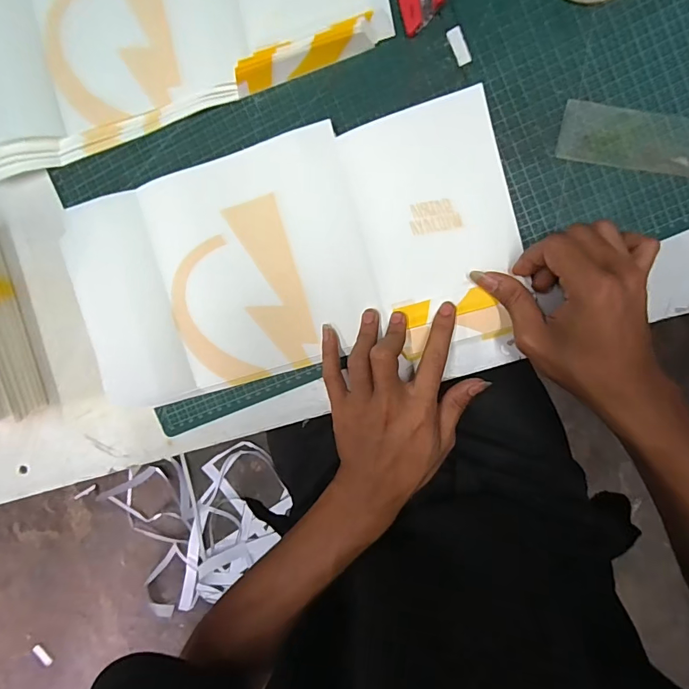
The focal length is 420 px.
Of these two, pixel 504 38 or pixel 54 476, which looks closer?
pixel 504 38

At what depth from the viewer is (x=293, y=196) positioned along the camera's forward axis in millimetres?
339

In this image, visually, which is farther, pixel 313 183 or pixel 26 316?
pixel 26 316

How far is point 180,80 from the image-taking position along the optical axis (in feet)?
1.145

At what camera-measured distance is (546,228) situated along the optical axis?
0.323 meters

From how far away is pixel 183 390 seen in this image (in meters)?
0.373

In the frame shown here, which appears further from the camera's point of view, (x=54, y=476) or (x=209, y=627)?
(x=54, y=476)

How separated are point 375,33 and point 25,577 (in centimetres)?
174.6

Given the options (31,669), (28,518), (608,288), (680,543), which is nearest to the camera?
(608,288)

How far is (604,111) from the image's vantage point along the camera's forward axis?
1.014ft

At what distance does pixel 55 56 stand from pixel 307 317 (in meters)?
0.308

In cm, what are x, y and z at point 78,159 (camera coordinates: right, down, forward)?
(-23.7, -16.5, 37.7)

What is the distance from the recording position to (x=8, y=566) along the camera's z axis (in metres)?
1.345

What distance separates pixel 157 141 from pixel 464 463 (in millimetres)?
407

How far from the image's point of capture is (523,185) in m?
0.323

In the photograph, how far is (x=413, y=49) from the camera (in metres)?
0.326

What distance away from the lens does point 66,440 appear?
41.9 cm

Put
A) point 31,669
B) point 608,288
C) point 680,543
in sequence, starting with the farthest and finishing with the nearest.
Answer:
point 31,669
point 680,543
point 608,288

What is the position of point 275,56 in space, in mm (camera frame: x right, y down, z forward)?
(-53, -220, 323)

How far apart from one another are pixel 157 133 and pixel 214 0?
11.3 centimetres

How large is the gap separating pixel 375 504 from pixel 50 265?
36.6cm

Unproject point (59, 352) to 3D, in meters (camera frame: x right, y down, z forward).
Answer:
(-0.275, 0.007, 0.408)

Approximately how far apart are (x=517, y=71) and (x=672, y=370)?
98.1cm
